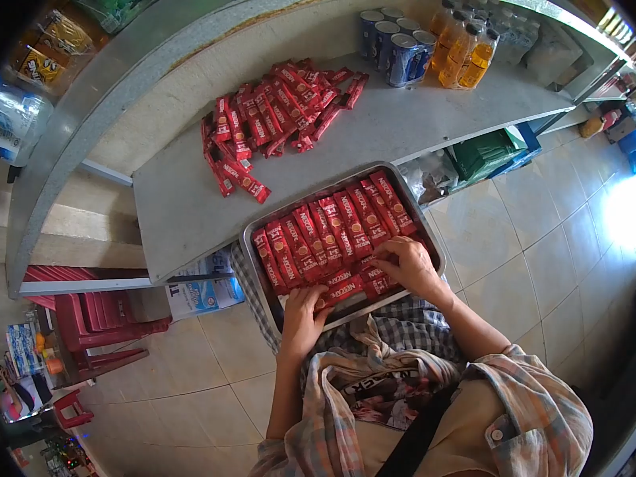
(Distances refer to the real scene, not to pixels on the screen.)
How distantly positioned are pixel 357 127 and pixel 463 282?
2.708 ft

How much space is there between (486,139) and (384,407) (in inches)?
31.81

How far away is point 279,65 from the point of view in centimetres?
45.4

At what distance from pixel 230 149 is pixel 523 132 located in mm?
1152

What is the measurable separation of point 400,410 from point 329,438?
0.329ft

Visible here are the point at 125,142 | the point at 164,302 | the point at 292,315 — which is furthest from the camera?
the point at 164,302

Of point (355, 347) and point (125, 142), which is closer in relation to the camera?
point (355, 347)

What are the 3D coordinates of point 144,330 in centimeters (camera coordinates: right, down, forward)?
(-79.9, 40.1, 84.9)

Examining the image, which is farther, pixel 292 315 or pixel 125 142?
pixel 125 142

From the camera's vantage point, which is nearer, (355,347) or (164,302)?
(355,347)

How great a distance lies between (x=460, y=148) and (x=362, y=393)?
0.837 meters

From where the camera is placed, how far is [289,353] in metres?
0.365

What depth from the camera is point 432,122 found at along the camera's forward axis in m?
0.478

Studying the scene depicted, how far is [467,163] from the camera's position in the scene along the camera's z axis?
71.7 centimetres

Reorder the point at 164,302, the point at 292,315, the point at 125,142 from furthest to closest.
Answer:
the point at 164,302 → the point at 125,142 → the point at 292,315

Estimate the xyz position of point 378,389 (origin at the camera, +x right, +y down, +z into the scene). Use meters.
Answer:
(0.080, 0.201, 0.273)

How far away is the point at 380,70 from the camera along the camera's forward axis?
47.7cm

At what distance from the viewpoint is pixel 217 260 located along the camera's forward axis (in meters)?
0.899

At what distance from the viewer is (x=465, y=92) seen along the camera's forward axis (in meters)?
0.468

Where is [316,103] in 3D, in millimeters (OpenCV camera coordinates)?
(-5, -283, 454)

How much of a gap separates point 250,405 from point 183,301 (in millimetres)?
613

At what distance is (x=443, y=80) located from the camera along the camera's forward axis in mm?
453

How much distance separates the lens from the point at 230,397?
0.981 m
